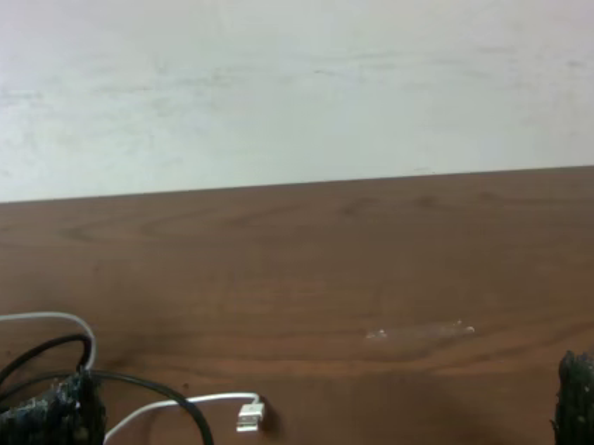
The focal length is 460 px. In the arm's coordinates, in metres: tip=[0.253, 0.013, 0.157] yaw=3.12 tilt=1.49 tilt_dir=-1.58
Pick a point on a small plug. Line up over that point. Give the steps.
Small plug: at (249, 420)
Going straight down, the gripper lands: below the image
Gap right in the image ≈ -0.062 m
Gap up in the image ≈ 0.140 m
Image right, in the arm's axes = (cos(yaw), sin(yaw)) = (cos(3.12), sin(3.12)) = (-1.000, 0.022)
Image up, in the arm's axes = (-sin(yaw), cos(yaw)) = (-0.022, -1.000)
Move = gap right × image right + gap up × image up = -0.062 × (-1.000, 0.022) + 0.140 × (-0.022, -1.000) = (0.059, -0.141) m
Goal = tip + move = (0.253, 0.013) + (0.059, -0.141) = (0.312, -0.128) m
Length of the move = √(0.059² + (-0.141)²) = 0.153 m
Lined up before the move (within 0.02 m)? 0.153 ≥ 0.02, so no
